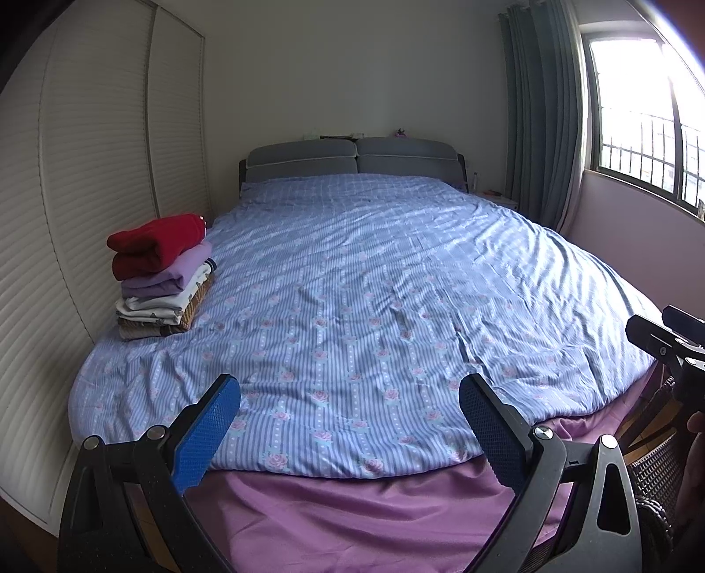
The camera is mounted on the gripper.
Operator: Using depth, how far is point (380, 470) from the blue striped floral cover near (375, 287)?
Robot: roughly 0.414 m
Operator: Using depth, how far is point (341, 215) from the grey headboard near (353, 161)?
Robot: roughly 1.141 m
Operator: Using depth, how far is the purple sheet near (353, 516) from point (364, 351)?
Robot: roughly 0.272 m
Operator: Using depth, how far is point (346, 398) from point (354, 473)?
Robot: roughly 0.132 m
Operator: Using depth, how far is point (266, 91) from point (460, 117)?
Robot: roughly 1.805 m
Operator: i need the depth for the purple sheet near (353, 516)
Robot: 0.208 m or so.
